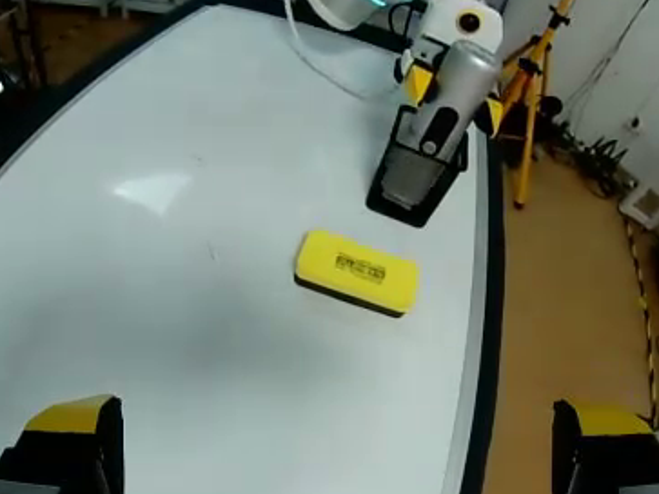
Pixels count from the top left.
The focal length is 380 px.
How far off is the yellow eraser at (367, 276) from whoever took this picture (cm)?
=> 33.8
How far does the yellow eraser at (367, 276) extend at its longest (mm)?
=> 110
